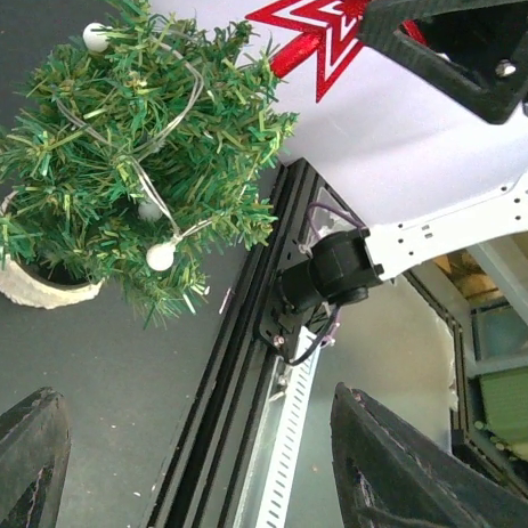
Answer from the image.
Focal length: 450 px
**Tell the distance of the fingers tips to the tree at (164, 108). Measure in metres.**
0.175 metres away.

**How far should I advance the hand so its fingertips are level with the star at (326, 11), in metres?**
Estimated 0.157 metres.

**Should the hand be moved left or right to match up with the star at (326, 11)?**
The answer is right.

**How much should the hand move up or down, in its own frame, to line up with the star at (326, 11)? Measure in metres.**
Shift 0.085 metres up.

